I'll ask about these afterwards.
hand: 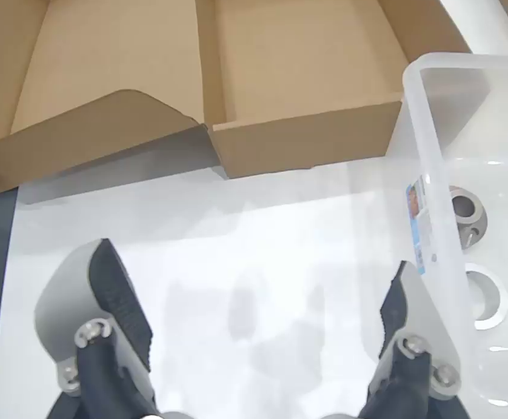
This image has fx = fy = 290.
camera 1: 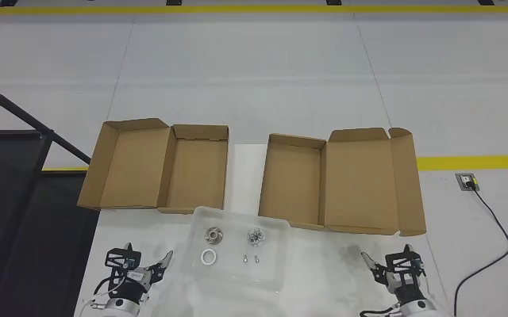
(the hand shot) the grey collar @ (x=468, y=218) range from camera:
8.9 inches
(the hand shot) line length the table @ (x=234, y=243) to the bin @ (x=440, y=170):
6.0 inches
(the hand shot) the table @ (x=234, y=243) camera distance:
9.7 inches
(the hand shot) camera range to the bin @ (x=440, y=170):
6.6 inches
